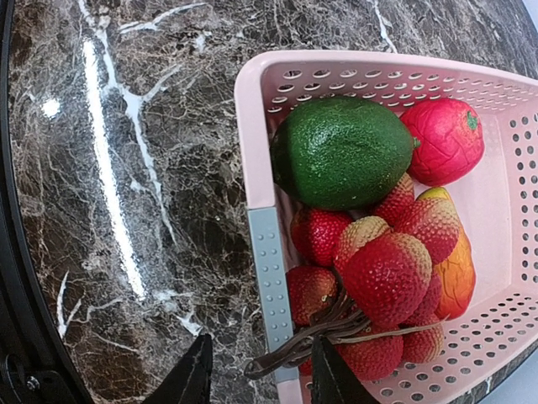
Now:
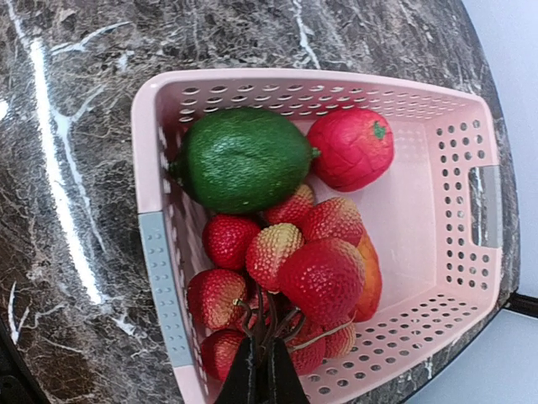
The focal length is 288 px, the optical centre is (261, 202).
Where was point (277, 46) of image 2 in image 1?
[359, 36]
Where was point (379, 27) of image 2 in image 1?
[451, 23]
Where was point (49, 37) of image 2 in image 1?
[117, 16]
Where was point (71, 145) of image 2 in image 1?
[142, 125]
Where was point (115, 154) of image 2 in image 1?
[192, 137]
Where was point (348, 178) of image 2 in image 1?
[443, 171]
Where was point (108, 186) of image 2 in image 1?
[183, 171]
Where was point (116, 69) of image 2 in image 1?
[193, 49]
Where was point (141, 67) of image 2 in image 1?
[220, 48]
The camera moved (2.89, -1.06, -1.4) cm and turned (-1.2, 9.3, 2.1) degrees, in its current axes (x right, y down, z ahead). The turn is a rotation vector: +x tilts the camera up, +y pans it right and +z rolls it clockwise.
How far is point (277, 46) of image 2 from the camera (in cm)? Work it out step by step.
In image 1: (359, 36)
Lens distortion: too large to triangulate
Depth by eye: about 22.8 cm
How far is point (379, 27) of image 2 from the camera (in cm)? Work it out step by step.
In image 1: (451, 23)
Lens distortion: too large to triangulate
Depth by eye: about 26.5 cm
